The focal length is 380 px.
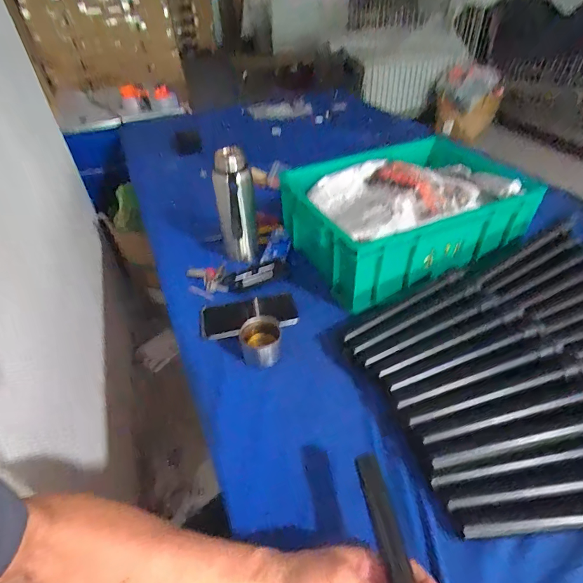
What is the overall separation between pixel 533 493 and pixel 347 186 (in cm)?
57.0

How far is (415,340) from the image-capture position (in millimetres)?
539

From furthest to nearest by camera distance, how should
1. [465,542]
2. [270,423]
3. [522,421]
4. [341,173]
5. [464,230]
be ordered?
[341,173], [464,230], [270,423], [522,421], [465,542]

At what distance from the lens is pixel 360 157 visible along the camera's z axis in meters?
0.794

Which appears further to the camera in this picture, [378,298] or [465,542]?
[378,298]

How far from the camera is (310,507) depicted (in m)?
0.425

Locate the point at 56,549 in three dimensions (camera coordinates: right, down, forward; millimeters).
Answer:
(-194, 213, 310)

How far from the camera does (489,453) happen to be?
0.422 meters

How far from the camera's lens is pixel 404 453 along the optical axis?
1.440 ft

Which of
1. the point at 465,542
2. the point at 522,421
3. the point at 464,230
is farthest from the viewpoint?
the point at 464,230

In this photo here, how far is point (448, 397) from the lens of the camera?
0.472m

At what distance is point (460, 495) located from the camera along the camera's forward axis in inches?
16.09

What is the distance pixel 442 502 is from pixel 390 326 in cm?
23.5

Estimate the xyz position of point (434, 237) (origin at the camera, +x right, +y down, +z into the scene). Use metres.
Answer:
(0.229, -0.087, 0.601)

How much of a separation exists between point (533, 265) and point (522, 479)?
1.236ft

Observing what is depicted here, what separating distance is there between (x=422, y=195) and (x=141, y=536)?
2.063 feet

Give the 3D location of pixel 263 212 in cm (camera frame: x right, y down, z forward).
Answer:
(-7.7, -21.5, 102.2)

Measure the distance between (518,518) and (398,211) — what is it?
446mm

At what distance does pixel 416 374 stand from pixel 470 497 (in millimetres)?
150

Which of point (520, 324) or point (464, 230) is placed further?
point (464, 230)

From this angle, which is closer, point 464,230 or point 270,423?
point 270,423

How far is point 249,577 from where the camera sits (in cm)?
32.8

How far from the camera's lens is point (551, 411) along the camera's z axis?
1.452 ft
